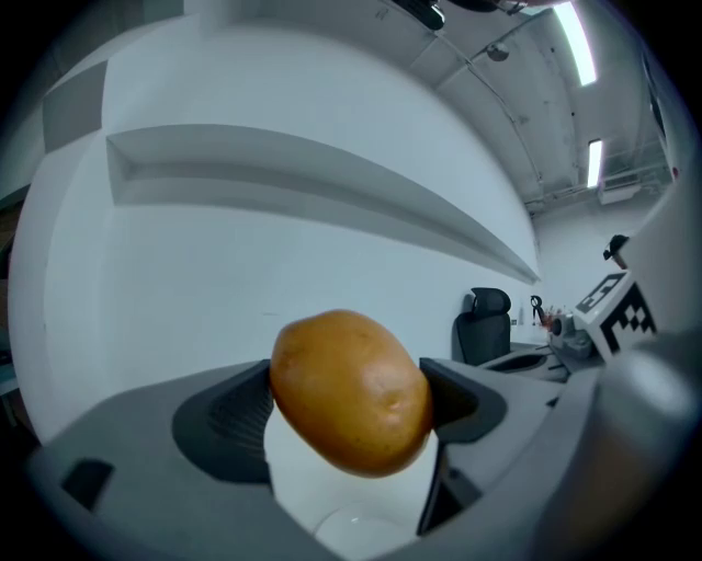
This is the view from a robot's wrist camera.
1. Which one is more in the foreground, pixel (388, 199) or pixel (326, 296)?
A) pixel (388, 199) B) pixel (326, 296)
B
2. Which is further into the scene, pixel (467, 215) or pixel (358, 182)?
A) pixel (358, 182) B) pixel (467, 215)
B
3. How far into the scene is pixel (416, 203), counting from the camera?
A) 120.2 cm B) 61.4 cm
B
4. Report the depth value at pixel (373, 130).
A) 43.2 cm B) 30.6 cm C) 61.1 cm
A
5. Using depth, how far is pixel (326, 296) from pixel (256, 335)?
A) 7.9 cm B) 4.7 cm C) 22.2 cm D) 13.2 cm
C
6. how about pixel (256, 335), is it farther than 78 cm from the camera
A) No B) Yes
A
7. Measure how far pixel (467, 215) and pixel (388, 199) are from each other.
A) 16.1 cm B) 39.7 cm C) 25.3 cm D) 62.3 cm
B
